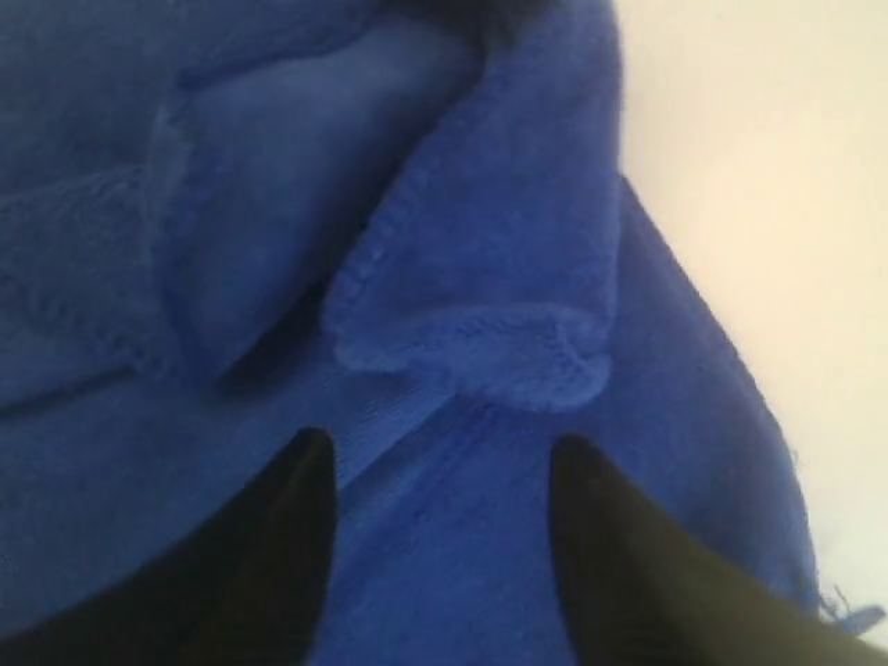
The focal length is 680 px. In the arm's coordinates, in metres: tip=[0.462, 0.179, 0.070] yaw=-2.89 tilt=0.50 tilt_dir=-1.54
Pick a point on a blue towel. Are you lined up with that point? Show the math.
Blue towel: at (353, 218)
Going straight down, the gripper lands at: (410, 458)
Gap right in the picture ≈ -0.016 m
Gap up in the picture ≈ 0.057 m
Picture right, in the arm's axes = (cos(yaw), sin(yaw)) = (cos(-2.89), sin(-2.89)) = (-0.969, -0.249)
Picture up, in the arm's axes = (-sin(yaw), cos(yaw)) = (0.249, -0.969)
Move = gap right × picture right + gap up × picture up = -0.016 × (-0.969, -0.249) + 0.057 × (0.249, -0.969) = (0.030, -0.051) m
Goal = tip + move = (0.462, 0.179) + (0.030, -0.051) = (0.492, 0.128) m
Distance to move = √(0.030² + (-0.051)²) = 0.059 m
Lined up (within 0.02 m)? 0.059 ≥ 0.02, so no
